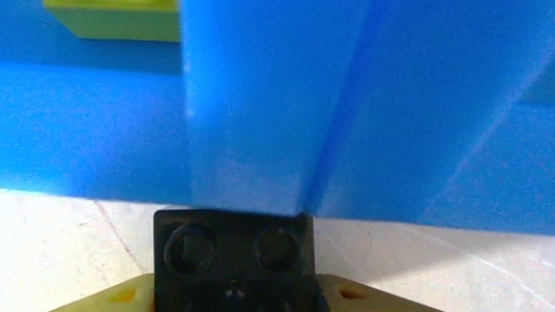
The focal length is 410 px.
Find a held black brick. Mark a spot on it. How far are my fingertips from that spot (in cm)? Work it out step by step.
Where the fingertips would meet: pixel (238, 298), depth ≈ 9.3 cm
Held black brick: pixel (235, 278), depth ≈ 7.8 cm
Ahead = object depth - fingertip depth = 7.8 - 9.3 = -1.5 cm
Right of the fingertips ≈ -0.1 cm
Down from the fingertips ≈ -1.0 cm
Straight-line distance = √(ahead² + right² + down²) = √((-1.5)² + (-0.1)² + (-1.0)²) = 1.8 cm
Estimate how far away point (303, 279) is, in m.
0.078
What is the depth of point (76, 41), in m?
0.102
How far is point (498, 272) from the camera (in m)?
0.098
